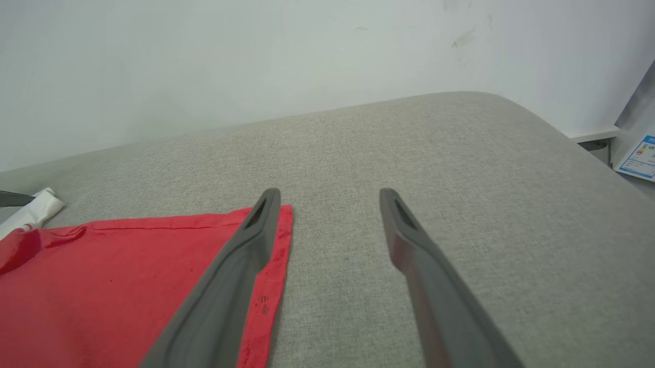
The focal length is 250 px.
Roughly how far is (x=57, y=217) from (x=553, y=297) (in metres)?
0.451

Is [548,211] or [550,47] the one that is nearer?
[548,211]

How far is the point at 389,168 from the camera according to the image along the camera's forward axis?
249 millimetres

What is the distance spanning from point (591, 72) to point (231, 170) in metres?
0.811

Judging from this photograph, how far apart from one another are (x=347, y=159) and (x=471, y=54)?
1.451 ft

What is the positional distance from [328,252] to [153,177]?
238 millimetres

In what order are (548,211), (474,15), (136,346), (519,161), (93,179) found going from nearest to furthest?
1. (136,346)
2. (548,211)
3. (519,161)
4. (93,179)
5. (474,15)

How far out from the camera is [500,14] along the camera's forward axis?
1.518ft

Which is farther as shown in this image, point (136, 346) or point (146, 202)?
point (146, 202)

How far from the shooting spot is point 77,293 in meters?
0.184

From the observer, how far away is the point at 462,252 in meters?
0.177

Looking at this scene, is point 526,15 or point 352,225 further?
point 526,15

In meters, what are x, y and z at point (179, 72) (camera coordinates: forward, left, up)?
(0.487, 0.289, 0.217)

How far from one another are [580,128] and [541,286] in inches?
30.40

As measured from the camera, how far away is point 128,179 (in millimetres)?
295

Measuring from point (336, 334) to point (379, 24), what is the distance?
1.666 feet

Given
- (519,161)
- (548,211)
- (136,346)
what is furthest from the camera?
(519,161)

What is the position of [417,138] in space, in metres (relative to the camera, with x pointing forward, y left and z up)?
(0.283, -0.104, 0.049)

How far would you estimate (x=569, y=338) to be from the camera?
134 millimetres

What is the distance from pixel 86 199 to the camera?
276 millimetres

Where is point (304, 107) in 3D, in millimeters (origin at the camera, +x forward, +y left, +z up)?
(557, 49, 166)

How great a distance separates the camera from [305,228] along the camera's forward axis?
205mm

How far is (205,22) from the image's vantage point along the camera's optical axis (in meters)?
0.438
